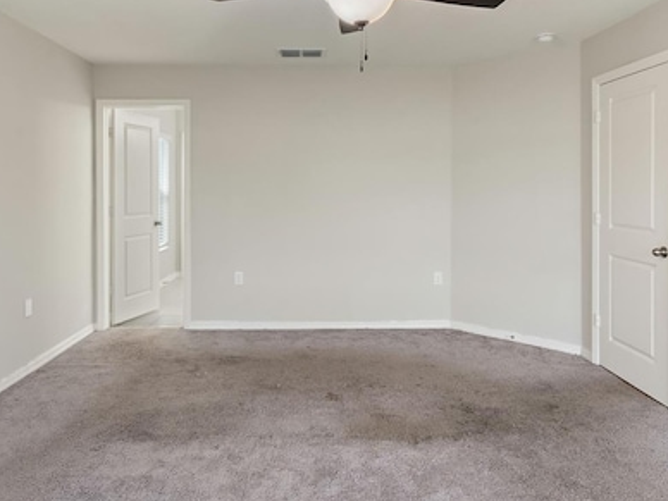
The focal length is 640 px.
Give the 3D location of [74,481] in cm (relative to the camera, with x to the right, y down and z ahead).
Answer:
(-108, 96, 261)

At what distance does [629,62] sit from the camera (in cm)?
399

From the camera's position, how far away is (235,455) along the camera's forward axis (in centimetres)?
288

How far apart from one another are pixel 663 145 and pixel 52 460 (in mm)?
3573

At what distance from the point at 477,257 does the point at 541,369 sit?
1.42 m

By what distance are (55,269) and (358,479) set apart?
10.6 ft

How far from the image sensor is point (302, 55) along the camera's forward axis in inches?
205

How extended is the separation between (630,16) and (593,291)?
182cm

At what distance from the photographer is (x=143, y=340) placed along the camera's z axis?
534 cm

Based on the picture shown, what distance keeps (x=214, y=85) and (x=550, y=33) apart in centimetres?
284

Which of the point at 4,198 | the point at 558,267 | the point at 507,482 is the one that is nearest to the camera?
the point at 507,482

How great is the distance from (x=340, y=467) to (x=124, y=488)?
89 cm

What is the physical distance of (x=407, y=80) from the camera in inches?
225

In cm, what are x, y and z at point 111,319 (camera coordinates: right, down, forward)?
(-207, 64, 592)

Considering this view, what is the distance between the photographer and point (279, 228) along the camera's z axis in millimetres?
5762

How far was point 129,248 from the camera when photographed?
6.17 m

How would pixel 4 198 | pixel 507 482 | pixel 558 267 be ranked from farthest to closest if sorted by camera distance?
pixel 558 267, pixel 4 198, pixel 507 482

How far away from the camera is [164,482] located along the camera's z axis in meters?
2.59

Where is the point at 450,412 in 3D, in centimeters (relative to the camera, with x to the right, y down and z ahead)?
(64, 89, 347)

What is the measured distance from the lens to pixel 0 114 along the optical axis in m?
3.97

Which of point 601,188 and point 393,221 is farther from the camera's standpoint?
point 393,221

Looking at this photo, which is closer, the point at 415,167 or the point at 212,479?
the point at 212,479

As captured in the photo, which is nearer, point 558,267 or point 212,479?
point 212,479
